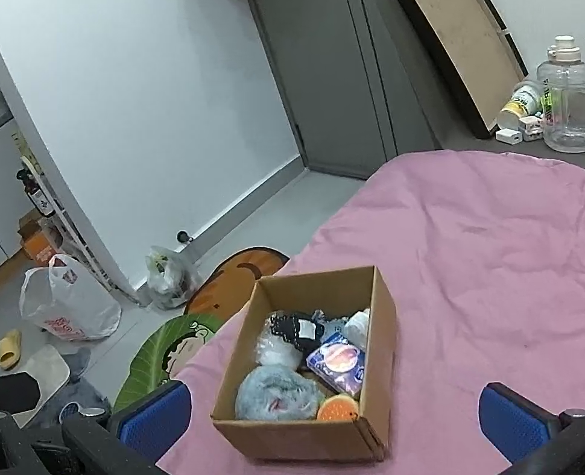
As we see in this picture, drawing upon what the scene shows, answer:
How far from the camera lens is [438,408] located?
16.84 inches

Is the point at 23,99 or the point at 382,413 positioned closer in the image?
the point at 382,413

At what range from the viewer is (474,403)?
16.36 inches

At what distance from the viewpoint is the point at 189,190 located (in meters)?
1.622

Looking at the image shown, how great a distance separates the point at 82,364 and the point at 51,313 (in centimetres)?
20.8

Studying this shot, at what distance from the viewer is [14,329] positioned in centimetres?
171.4

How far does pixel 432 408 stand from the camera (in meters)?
0.432

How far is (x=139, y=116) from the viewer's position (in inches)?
55.86

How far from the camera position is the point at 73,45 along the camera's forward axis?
1.189 m

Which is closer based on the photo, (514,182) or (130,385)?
(514,182)

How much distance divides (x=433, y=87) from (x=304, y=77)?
880 mm

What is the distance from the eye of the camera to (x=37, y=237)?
180.0 cm

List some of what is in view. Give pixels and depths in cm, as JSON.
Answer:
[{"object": "plush", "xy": [275, 392], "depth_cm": 43.3}, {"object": "box", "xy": [378, 337], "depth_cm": 44.4}]

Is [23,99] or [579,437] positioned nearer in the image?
[579,437]

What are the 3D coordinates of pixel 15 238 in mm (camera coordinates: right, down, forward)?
(-1574, -28, 2211)

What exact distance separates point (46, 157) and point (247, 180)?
0.807 m

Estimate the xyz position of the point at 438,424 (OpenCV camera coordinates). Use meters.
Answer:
(0.147, 0.189, 0.414)

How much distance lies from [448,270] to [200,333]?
94.7 cm
